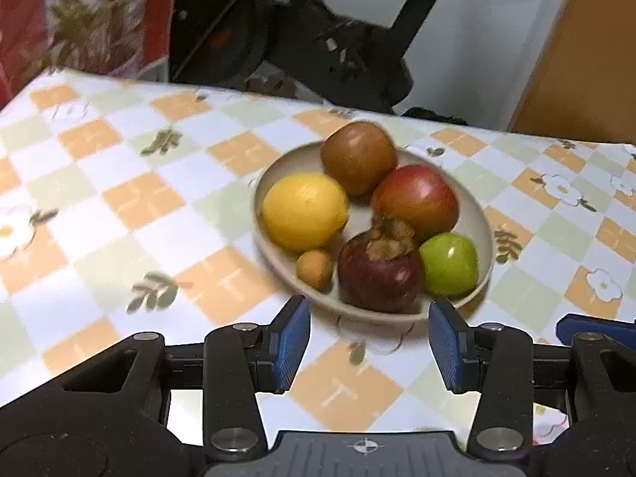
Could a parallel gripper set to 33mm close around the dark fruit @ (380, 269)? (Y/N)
N.
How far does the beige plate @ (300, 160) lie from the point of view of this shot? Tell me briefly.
That's 382mm.
